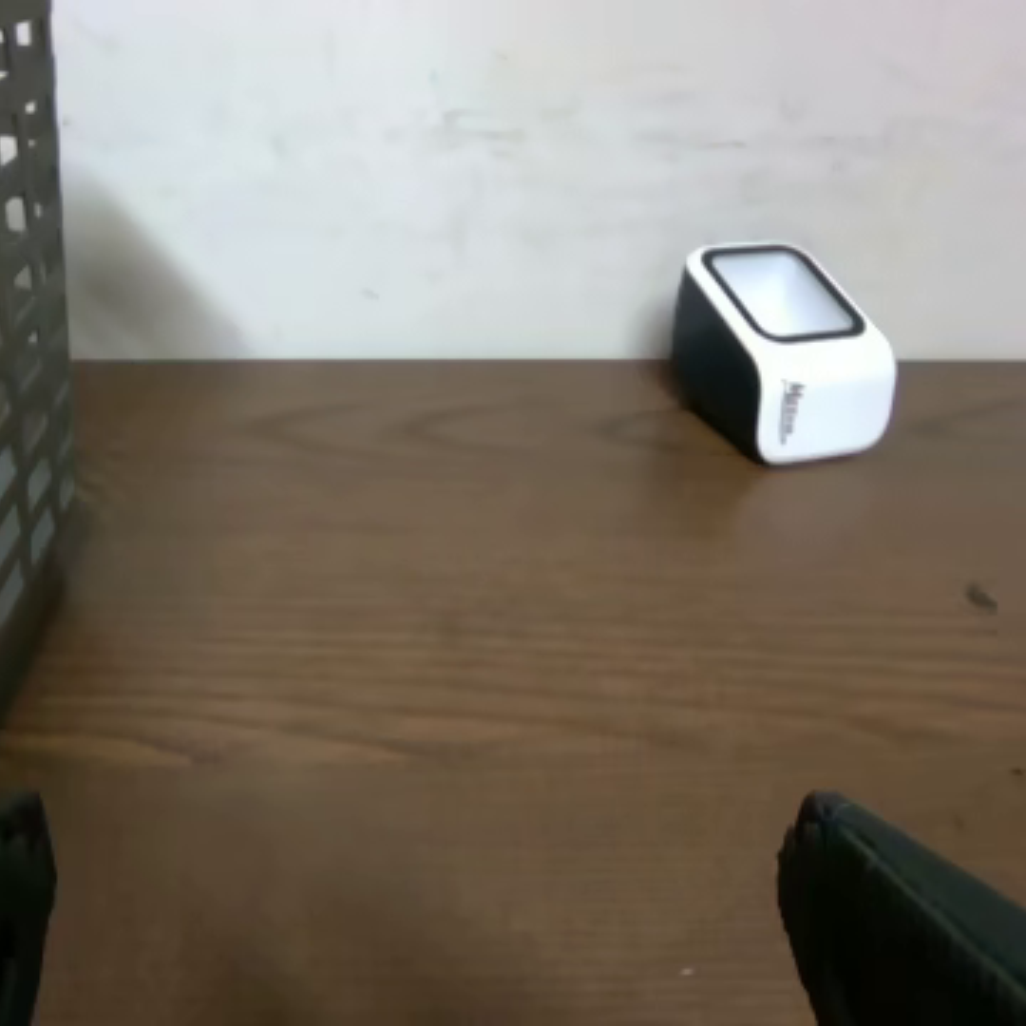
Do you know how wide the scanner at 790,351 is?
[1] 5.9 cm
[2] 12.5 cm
2
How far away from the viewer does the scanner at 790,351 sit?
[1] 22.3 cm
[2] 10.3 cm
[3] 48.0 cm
3
